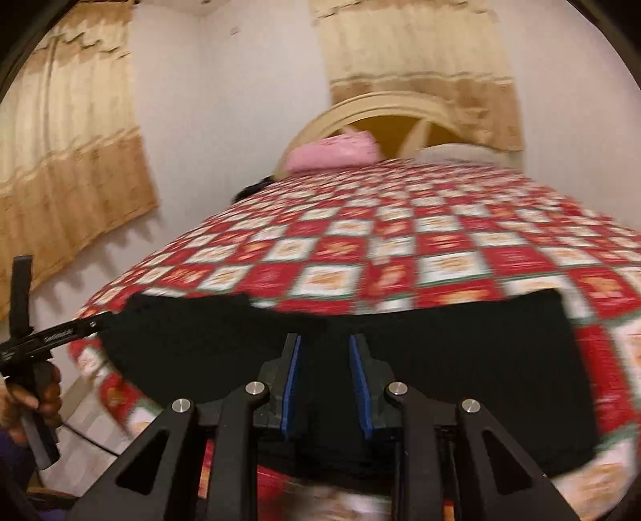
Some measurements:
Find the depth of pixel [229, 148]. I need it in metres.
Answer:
2.00 meters
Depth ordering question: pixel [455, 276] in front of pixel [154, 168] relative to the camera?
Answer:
Yes
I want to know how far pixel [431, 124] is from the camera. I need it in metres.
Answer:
1.41 meters
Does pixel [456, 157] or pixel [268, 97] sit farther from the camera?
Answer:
Pixel [268, 97]
